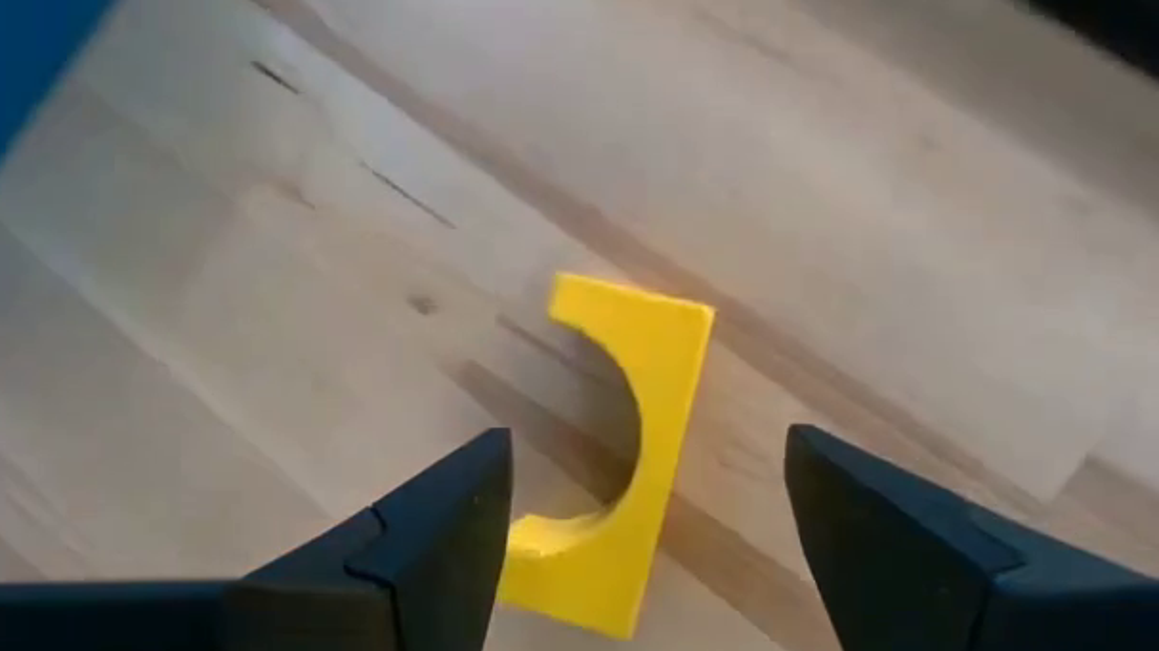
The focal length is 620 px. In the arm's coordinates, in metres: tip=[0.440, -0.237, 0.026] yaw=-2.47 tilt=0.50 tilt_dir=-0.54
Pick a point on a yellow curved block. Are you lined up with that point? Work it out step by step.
Yellow curved block: pixel (648, 413)
Spot straight below the gripper: (659, 450)
Gap right in the image ≈ -0.002 m
Gap up in the image ≈ 0.005 m
Image right, in the arm's axes = (cos(yaw), sin(yaw)) = (cos(-2.47), sin(-2.47)) = (-0.783, -0.622)
Image up, in the arm's axes = (-sin(yaw), cos(yaw)) = (0.622, -0.783)
Move = gap right × image right + gap up × image up = -0.002 × (-0.783, -0.622) + 0.005 × (0.622, -0.783) = (0.005, -0.003) m
Target = tip + move = (0.440, -0.237) + (0.005, -0.003) = (0.445, -0.240) m
Distance to move = √(0.005² + (-0.003)²) = 0.006 m
Lined up (within 0.02 m)? 0.006 < 0.02, so yes
